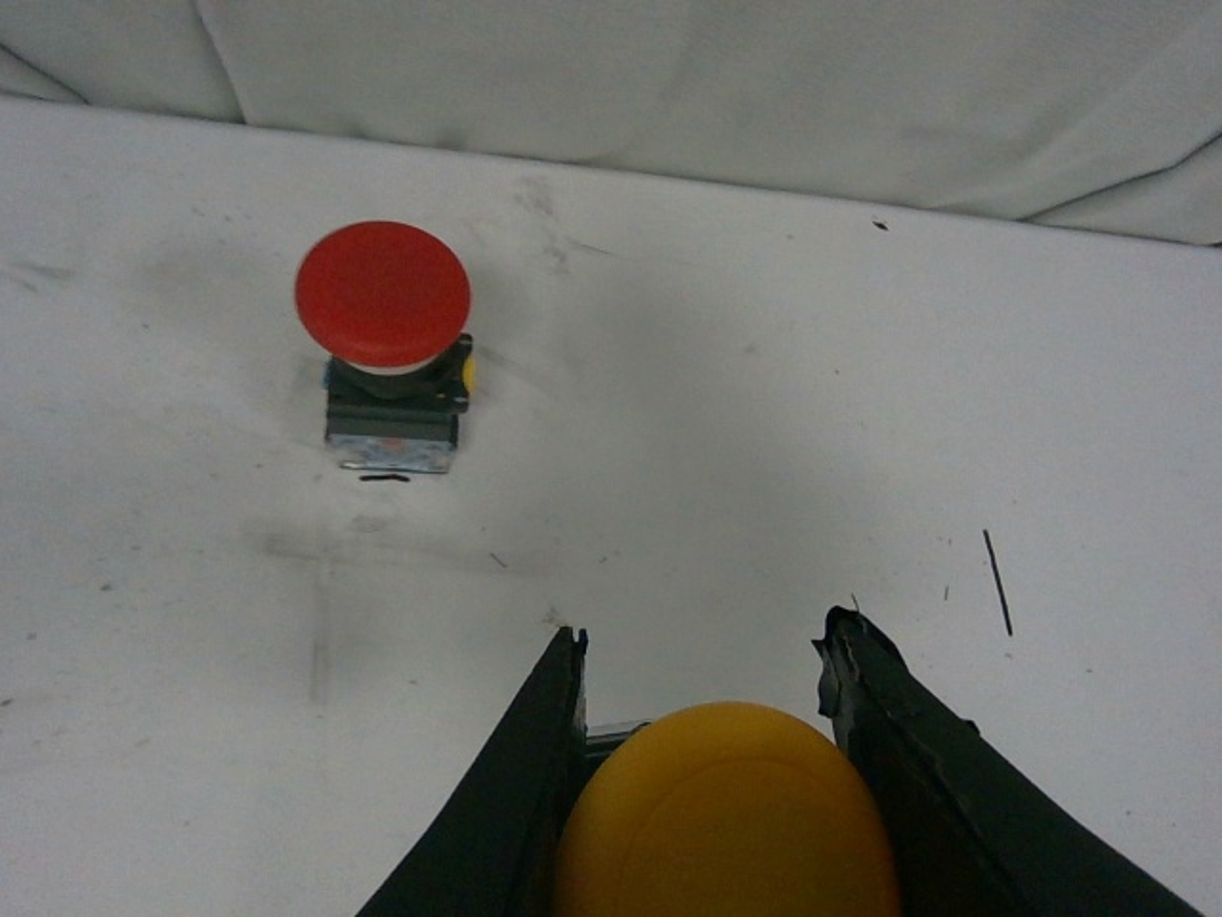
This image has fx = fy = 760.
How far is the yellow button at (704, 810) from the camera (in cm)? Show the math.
Physical size ≈ 3.2 cm
Edge pixels: (573, 810), (877, 810)
Size in pixels = 877 - 573 = 304 px
Depth = focal length × physical size / size in pixels = 760 × 3.2 / 304 = 8.0 cm
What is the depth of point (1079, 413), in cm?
30.7
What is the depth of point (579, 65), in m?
0.243
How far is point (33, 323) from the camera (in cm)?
22.9
